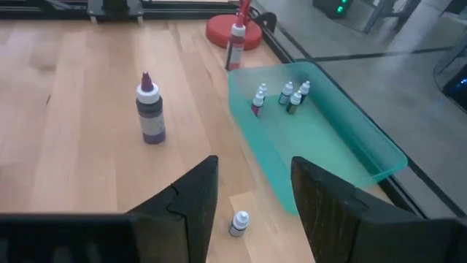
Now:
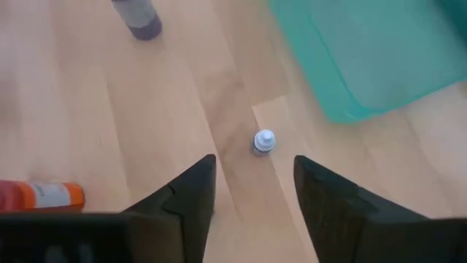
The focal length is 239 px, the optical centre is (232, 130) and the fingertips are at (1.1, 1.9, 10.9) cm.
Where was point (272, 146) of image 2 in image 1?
[247, 224]
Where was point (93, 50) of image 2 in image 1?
[109, 147]
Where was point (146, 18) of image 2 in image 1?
[157, 130]
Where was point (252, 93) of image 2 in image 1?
[229, 187]
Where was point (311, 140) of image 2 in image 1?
[274, 226]
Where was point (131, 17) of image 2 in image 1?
[149, 128]
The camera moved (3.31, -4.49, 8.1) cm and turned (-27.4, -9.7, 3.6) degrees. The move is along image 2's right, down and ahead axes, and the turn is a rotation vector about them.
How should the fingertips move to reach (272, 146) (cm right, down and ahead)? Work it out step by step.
Same point in image 1: (247, 224)
Lens distortion: small
Without the rotation = (247, 224) rotated by (27.4, 9.7, -3.6) degrees = (289, 103)
Disparity in y = 103 - 146 = -43 px
Pixels from centre = 103 - 130 = -27 px
Depth = (focal length * move down - pixels from centre * move ahead) / disparity = (239 * (-4.49) - (-27) * 8.1) / (-43) = (-1073.11 - (-218.7)) / (-43) = -854.41 / (-43) = 19.9 cm
Right of the camera = (x - centre x) * depth / focal length = (272 - 232) * 19.9 / 239 = 3.3 cm
Down from the camera = (y - centre y) * depth / focal length = (146 - 130) * 19.9 / 239 = 1.3 cm
Offset = (right, down, depth) - fingertips = (3.3, 1.3, 19.9) - (1.1, 1.9, 10.9) = (2.2, -0.6, 9.0) cm
Is that point where the fingertips would close? no
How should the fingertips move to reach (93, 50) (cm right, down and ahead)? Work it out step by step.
Same point in image 1: (109, 147)
Lens distortion: small
Without the rotation = (109, 147) rotated by (27.4, 9.7, -3.6) degrees = (148, 37)
Disparity in x = 148 - 93 = 55 px
Pixels from centre = 148 - 232 = -84 px
Depth = (focal length * move right - pixels from centre * move ahead) / disparity = (239 * 3.31 - (-84) * 8.1) / 55 = (791.09 - (-680.4)) / 55 = 1471.49 / 55 = 26.8 cm
Right of the camera ≈ -15.8 cm
Down from the camera ≈ -9.0 cm
Offset = (right, down, depth) - fingertips = (-15.8, -9.0, 26.8) - (1.1, 1.9, 10.9) = (-16.9, -10.9, 15.9) cm
Is that point where the fingertips would close? no
